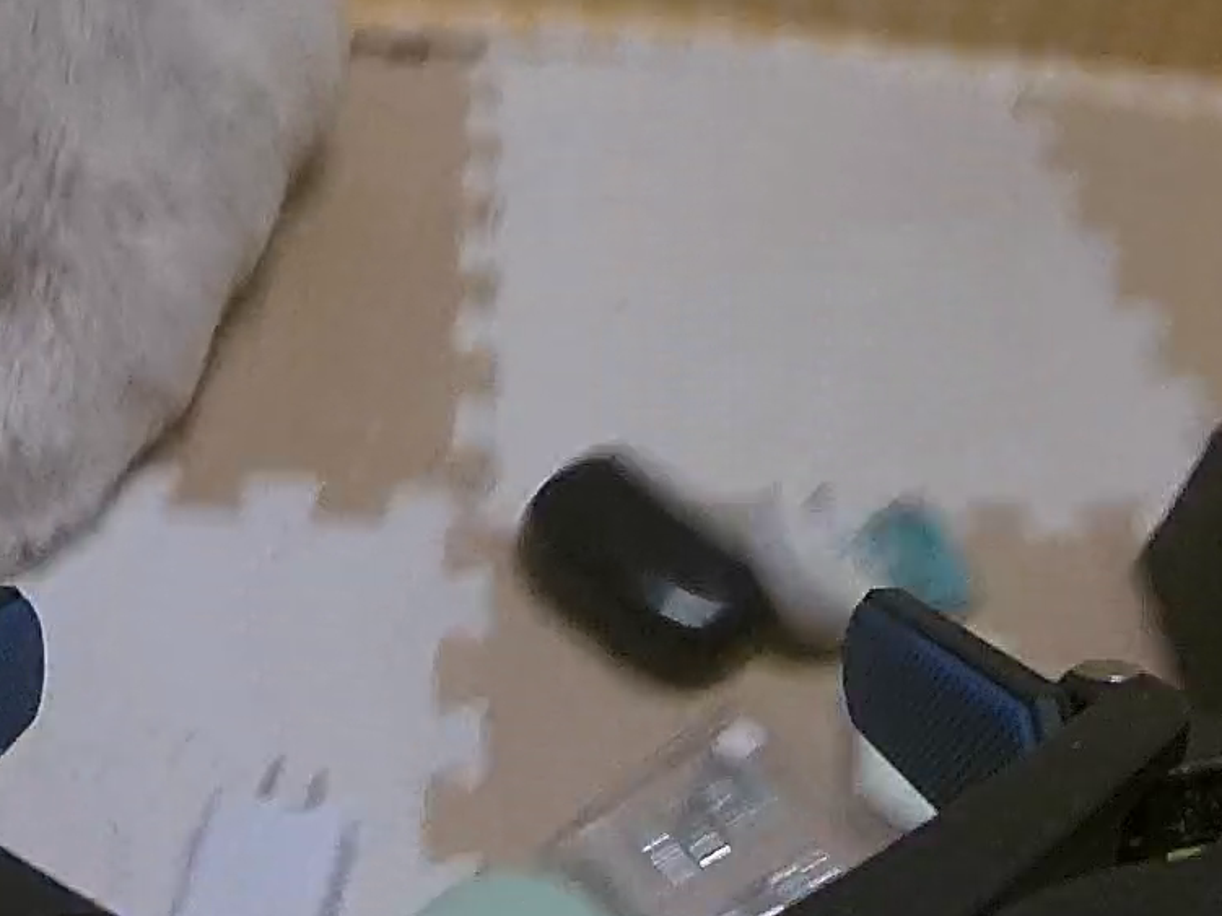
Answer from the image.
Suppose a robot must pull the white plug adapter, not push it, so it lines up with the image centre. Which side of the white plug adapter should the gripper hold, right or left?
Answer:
right
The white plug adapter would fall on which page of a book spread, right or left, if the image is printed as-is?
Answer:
left
